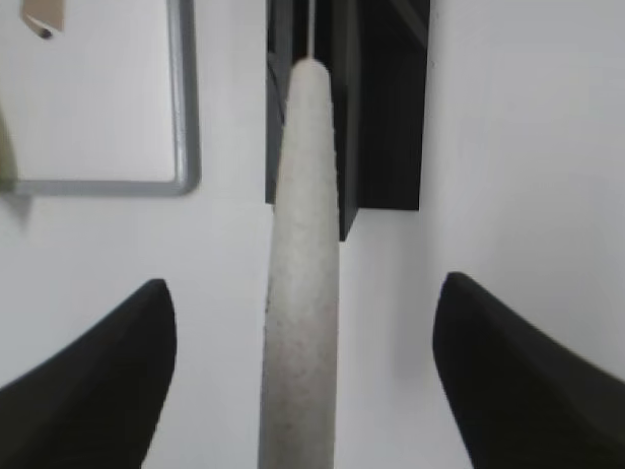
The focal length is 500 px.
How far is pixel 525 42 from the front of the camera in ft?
0.745

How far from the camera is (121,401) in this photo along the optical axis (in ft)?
0.300

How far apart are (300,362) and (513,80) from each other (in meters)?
0.180

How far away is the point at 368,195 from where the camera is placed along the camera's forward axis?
0.247 metres

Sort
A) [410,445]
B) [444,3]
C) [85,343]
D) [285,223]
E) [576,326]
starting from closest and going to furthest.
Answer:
1. [85,343]
2. [285,223]
3. [444,3]
4. [576,326]
5. [410,445]

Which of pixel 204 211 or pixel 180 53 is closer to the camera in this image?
pixel 180 53

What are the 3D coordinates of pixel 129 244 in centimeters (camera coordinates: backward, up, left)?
(-27.2, -0.5, 9.9)

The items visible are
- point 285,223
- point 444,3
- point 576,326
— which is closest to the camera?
point 285,223

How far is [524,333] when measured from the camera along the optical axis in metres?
0.091

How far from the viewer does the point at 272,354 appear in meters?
0.119

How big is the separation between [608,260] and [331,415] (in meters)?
0.181

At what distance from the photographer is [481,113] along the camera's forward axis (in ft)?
0.773

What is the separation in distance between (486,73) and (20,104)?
235mm

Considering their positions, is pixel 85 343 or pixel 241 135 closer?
pixel 85 343

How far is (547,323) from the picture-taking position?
0.250 meters

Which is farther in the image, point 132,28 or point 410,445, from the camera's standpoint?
point 410,445

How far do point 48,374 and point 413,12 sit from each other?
175 millimetres

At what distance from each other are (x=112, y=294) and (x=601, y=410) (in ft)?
0.847

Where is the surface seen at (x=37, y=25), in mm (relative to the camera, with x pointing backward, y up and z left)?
(-249, 105, 139)

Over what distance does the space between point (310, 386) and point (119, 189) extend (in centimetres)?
18.4

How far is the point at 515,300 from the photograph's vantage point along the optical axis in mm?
250

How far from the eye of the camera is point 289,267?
0.115m

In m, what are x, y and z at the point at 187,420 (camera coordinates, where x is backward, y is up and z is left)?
(-0.286, -0.104, 0.070)
